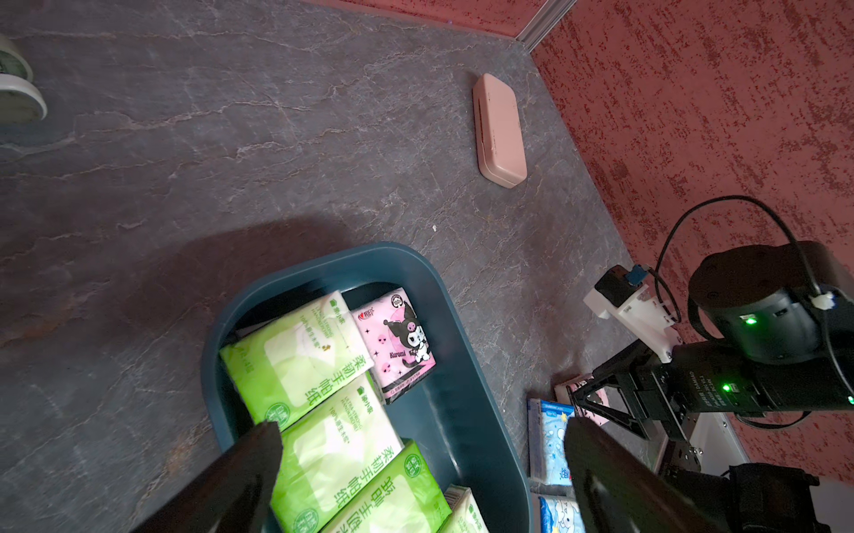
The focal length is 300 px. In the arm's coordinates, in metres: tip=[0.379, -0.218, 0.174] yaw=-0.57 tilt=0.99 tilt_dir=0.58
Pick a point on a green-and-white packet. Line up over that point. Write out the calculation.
Green-and-white packet: pixel (304, 356)
Where the gripper would land: (330, 418)
Gap right in the image ~ -0.020 m
Gap up in the image ~ 0.033 m
Image right, in the arm's axes = (cos(yaw), sin(yaw)) = (cos(-0.57), sin(-0.57)) = (0.842, -0.540)
Image up, in the arm's axes = (-sin(yaw), cos(yaw)) = (0.540, 0.842)
Move = gap right * image right + gap up * image up = -0.020 * (0.842, -0.540) + 0.033 * (0.540, 0.842) = (0.001, 0.039) m
Goal = tip + move = (0.379, -0.218) + (0.001, 0.039) = (0.380, -0.179) m
Distance to move = sqrt(0.001**2 + 0.039**2) = 0.039 m
Lined up before moving (within 0.02 m)? 0.039 >= 0.02, so no
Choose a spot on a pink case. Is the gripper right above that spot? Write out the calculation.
Pink case: pixel (502, 165)
Where the gripper would land: (330, 418)
Gap right in the image ~ 0.207 m
Gap up in the image ~ 0.283 m
Image right, in the arm's axes = (cos(yaw), sin(yaw)) = (cos(-0.57), sin(-0.57)) = (0.842, -0.540)
Image up, in the arm's axes = (-sin(yaw), cos(yaw)) = (0.540, 0.842)
Move = gap right * image right + gap up * image up = 0.207 * (0.842, -0.540) + 0.283 * (0.540, 0.842) = (0.327, 0.127) m
Goal = tip + move = (0.379, -0.218) + (0.327, 0.127) = (0.706, -0.091) m
Distance to move = sqrt(0.327**2 + 0.127**2) = 0.351 m
Lined up (within 0.02 m)? 0.351 >= 0.02, so no
